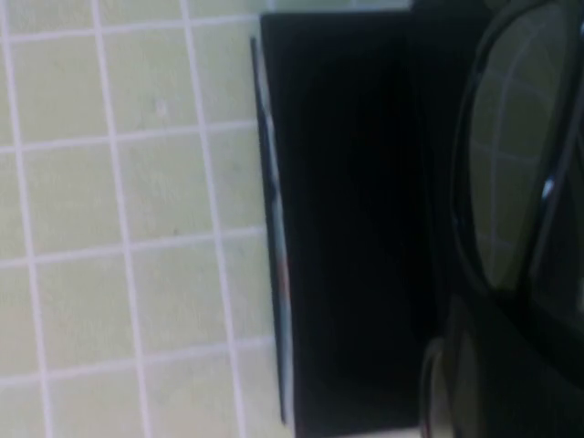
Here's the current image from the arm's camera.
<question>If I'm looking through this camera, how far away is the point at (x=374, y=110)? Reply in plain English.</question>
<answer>Seen from the camera, the point at (x=374, y=110) lies at a depth of 0.282 m.</answer>
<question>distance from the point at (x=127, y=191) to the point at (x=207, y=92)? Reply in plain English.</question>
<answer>distance from the point at (x=127, y=191) to the point at (x=207, y=92) is roughly 0.064 m</answer>
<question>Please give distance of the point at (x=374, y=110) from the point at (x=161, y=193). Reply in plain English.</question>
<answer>The point at (x=374, y=110) and the point at (x=161, y=193) sit about 0.115 m from each other.</answer>
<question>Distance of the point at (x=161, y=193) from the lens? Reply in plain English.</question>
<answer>The photo places the point at (x=161, y=193) at a depth of 0.272 m.</answer>
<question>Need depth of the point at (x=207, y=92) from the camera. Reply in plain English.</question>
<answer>The point at (x=207, y=92) appears at a camera distance of 0.280 m.</answer>
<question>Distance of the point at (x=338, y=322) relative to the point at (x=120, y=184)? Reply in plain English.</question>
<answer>From the point at (x=120, y=184) to the point at (x=338, y=322) it is 0.125 m.</answer>
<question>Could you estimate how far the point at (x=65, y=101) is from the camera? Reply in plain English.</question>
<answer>From the lens, the point at (x=65, y=101) is about 0.269 m away.</answer>
